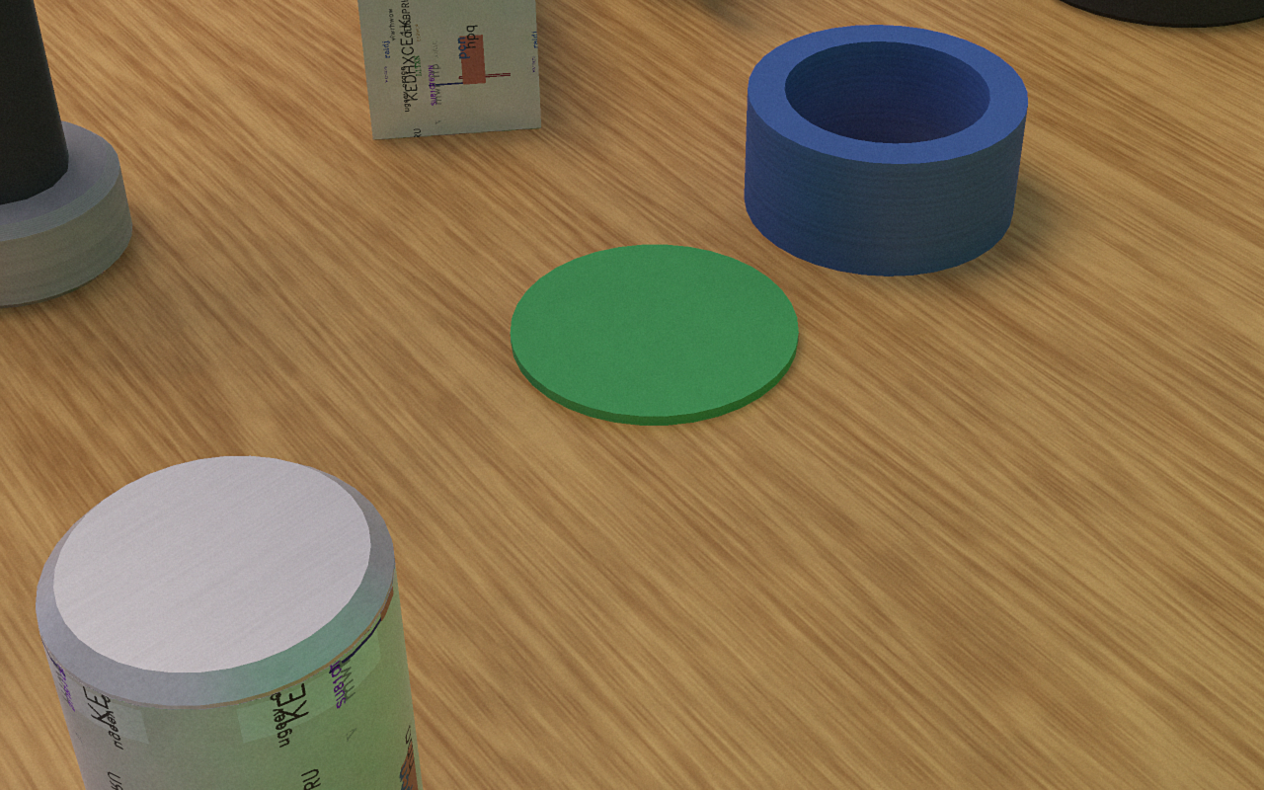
[request] What's the depth of the coaster near (654, 335) in this frame (mm)?
[reply] Roughly 657 mm from the viewpoint.
[request] Find the depth of pixel (379, 80). Answer in mm.
[reply] Around 752 mm.
[request] Which is nearest the camera out of pixel (155, 123) and pixel (15, 13)?
[reply] Pixel (15, 13) is nearer.
[request] What is the Euclidean distance between the coaster near (654, 335) and pixel (379, 80) (mm)?
[reply] Close to 178 mm.
[request] What's the camera depth reading for pixel (276, 35) (mm)?
[reply] It's roughly 841 mm from the lens.
